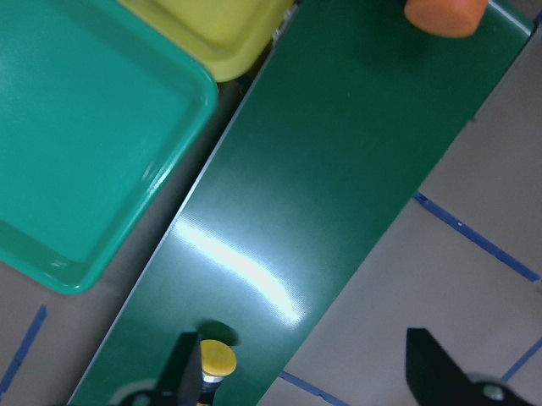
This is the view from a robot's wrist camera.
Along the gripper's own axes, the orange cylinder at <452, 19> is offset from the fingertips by 9 cm to the right, 15 cm up and 8 cm forward.
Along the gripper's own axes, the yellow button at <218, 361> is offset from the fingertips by 6 cm to the left, 9 cm down and 16 cm forward.
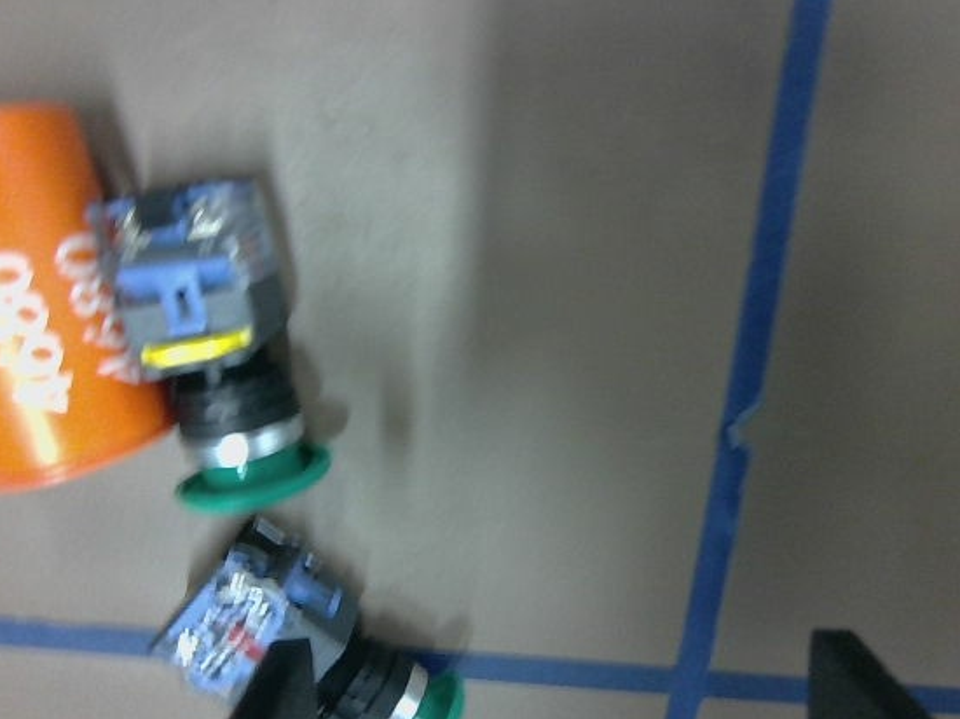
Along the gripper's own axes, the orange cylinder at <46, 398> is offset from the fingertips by 11 cm to the left, 5 cm up and 2 cm forward.
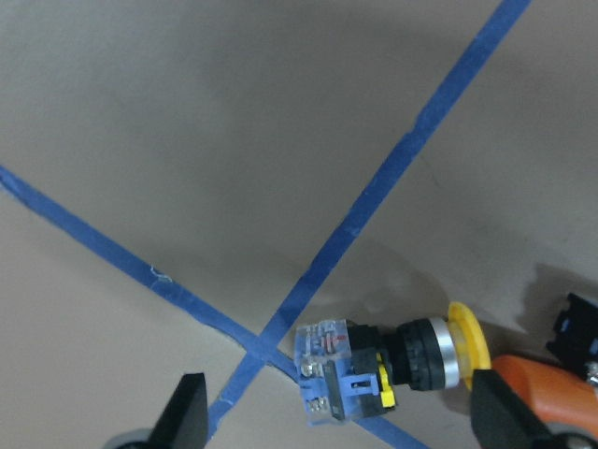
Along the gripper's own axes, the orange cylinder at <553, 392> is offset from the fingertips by 9 cm to the right, 1 cm down and 1 cm forward.
